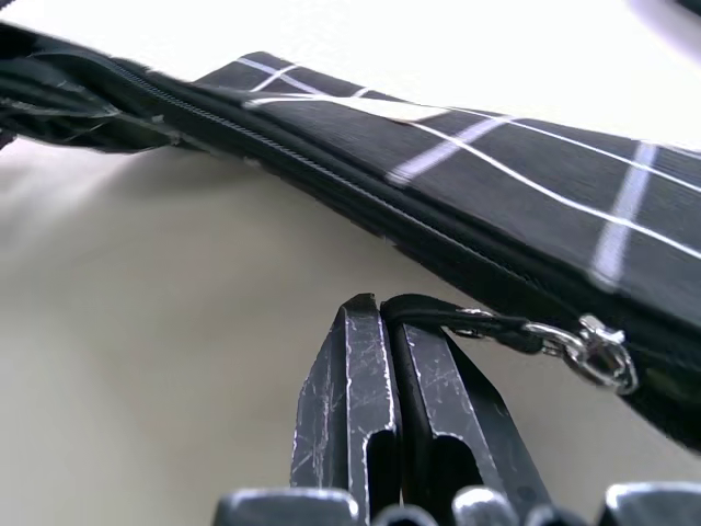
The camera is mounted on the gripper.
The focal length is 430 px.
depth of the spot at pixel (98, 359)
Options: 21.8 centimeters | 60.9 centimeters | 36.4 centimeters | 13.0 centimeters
13.0 centimeters
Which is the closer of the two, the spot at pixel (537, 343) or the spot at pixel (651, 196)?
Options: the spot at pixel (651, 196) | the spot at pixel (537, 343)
the spot at pixel (537, 343)
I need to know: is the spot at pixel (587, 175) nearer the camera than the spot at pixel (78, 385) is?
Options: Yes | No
Yes
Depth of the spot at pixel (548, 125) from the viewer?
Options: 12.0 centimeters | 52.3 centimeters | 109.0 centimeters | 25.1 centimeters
12.0 centimeters
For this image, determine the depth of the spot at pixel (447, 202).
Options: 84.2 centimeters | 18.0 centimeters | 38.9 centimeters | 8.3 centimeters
8.3 centimeters
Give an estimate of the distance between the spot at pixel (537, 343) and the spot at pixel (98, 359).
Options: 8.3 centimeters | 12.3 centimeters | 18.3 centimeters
12.3 centimeters
